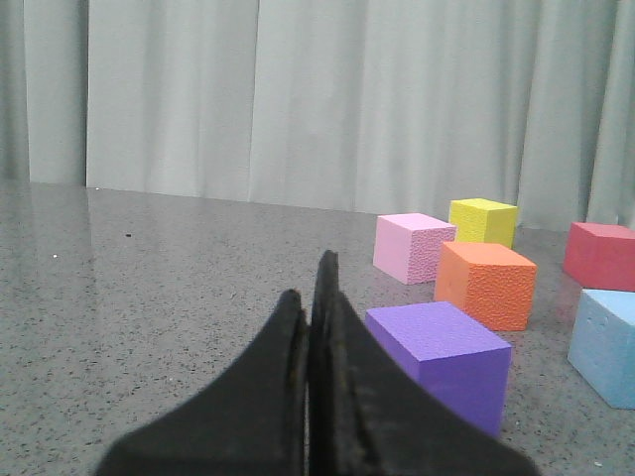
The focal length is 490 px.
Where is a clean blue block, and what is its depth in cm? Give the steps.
Pixel: (602, 341)
Edges: (601, 290), (601, 396)
Size in pixels = 396 − 290 = 106 px
Real size ≈ 7.4 cm
Depth = focal length × real size ÷ size in pixels = 490 × 7.4 ÷ 106 = 34.2 cm
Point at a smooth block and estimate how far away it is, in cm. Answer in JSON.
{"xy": [409, 238], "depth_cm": 49.8}
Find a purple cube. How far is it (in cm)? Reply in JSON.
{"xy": [448, 352], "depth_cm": 25.5}
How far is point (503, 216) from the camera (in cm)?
63.1
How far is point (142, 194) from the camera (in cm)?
83.5
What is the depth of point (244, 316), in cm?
40.9
